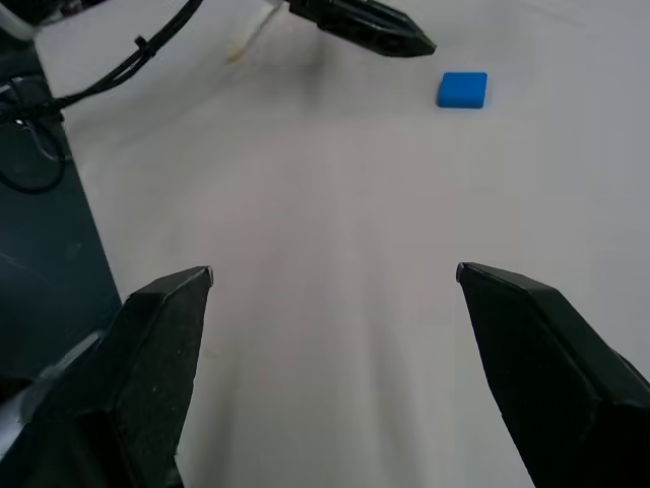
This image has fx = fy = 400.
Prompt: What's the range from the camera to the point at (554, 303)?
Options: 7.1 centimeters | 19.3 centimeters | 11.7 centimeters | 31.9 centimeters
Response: 7.1 centimeters

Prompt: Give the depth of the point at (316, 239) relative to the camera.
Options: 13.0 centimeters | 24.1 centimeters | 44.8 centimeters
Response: 24.1 centimeters

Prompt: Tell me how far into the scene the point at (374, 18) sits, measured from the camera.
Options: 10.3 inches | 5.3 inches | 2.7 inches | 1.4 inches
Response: 10.3 inches

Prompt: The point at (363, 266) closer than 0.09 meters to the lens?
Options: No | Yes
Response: No

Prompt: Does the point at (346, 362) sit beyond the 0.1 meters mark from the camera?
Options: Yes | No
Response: Yes

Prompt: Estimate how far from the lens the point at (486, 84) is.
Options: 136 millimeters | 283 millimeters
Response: 283 millimeters

